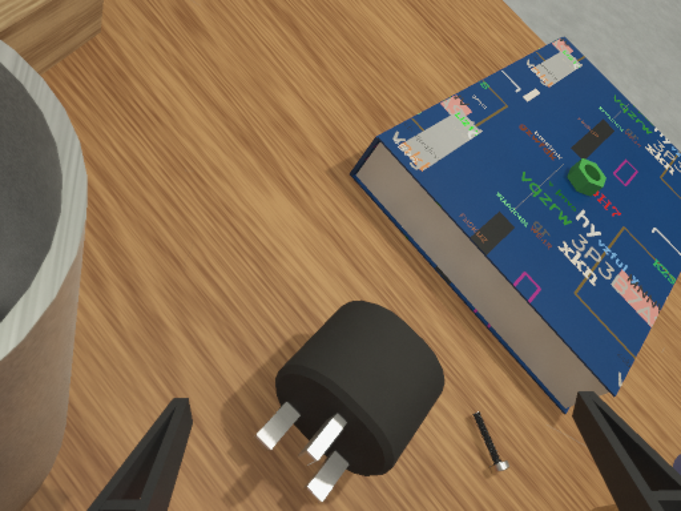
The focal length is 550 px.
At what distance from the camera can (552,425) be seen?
23.4 centimetres

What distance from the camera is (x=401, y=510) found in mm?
187

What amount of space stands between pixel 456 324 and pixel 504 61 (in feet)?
0.720

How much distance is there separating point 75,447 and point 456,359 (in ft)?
0.476

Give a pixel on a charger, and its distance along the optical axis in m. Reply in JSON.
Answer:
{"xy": [355, 394], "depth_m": 0.158}

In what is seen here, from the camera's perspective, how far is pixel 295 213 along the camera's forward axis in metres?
0.232

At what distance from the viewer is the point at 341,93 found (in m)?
0.284

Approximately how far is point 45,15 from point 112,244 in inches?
3.32

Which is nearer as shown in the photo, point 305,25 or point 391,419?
point 391,419

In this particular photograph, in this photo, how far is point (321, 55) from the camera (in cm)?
29.3

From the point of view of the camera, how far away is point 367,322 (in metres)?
0.175

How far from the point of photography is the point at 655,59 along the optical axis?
90.74 inches

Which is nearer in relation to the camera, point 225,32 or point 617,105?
point 225,32

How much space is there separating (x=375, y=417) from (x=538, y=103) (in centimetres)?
22.4

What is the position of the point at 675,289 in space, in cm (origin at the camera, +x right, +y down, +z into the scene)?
(19.8, 2.0, 32.4)

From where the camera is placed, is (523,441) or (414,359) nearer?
(414,359)

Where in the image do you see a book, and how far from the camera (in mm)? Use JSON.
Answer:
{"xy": [530, 220], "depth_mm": 251}

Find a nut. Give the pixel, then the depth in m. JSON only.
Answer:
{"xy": [587, 177], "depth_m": 0.274}

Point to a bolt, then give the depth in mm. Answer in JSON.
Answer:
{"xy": [490, 445], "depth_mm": 210}

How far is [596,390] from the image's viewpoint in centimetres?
22.5

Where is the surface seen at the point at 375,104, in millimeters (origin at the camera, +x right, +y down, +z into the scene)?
(19, -80, 291)
